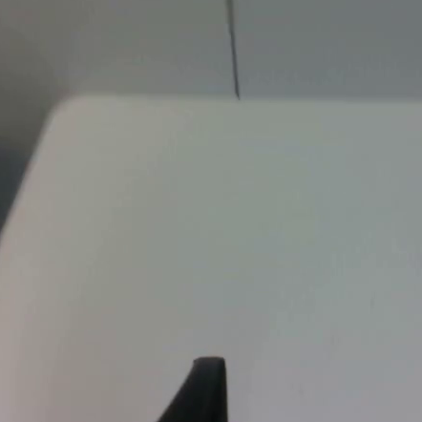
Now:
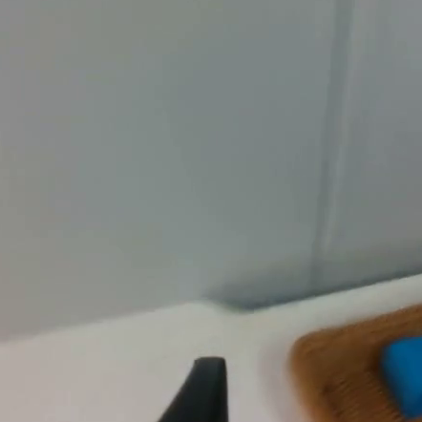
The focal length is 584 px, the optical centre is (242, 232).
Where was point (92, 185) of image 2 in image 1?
out of view
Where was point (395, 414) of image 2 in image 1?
out of view
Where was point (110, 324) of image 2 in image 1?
[376, 104]
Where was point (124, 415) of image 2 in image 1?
[384, 173]
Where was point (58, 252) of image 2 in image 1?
[360, 15]
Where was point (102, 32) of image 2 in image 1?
out of view
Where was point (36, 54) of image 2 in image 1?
out of view
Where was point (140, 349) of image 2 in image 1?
[403, 128]
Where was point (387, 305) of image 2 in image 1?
out of view
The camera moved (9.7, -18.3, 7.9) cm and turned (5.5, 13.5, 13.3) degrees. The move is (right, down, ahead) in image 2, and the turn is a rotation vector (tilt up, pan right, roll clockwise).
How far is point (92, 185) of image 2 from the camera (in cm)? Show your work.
In image 1: out of view, so can't triangulate
Depth by eye ≈ 48.1 cm
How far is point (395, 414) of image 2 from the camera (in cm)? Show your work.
In image 1: out of view, so can't triangulate
Depth by eye ≈ 52.0 cm
